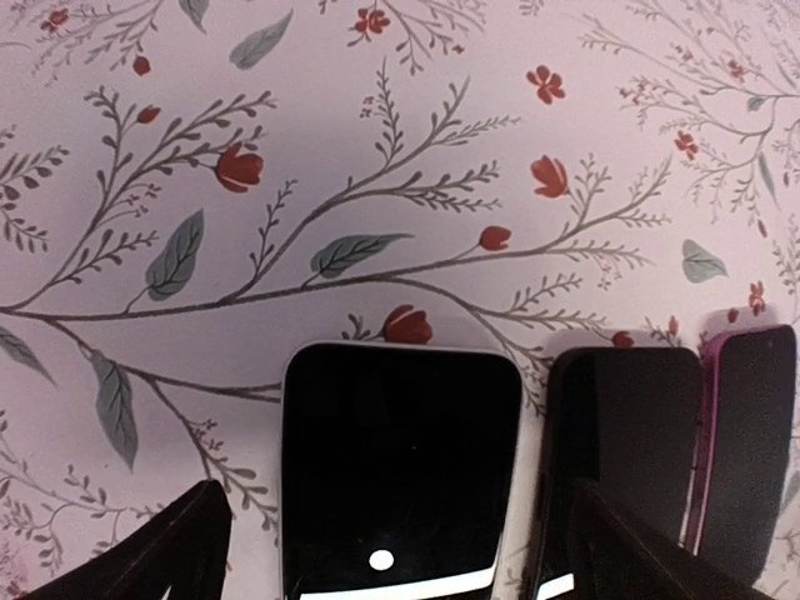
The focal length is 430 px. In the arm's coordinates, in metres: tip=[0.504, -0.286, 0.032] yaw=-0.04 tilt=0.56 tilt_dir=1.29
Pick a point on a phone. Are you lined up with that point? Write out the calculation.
Phone: at (623, 406)
Going straight down, the gripper lands at: (386, 480)
Gap right in the picture ≈ 0.082 m
Gap up in the picture ≈ 0.016 m
Picture right, in the arm's axes = (cos(yaw), sin(yaw)) = (cos(-0.04), sin(-0.04)) = (0.999, -0.040)
Picture up, in the arm's axes = (-sin(yaw), cos(yaw)) = (0.040, 0.999)
Move = gap right * picture right + gap up * picture up = 0.082 * (0.999, -0.040) + 0.016 * (0.040, 0.999) = (0.083, 0.013) m
Target = tip + move = (0.504, -0.286) + (0.083, 0.013) = (0.587, -0.273) m
Length of the move = sqrt(0.083^2 + 0.013^2) = 0.084 m
Lined up (within 0.02 m)? 0.084 >= 0.02, so no
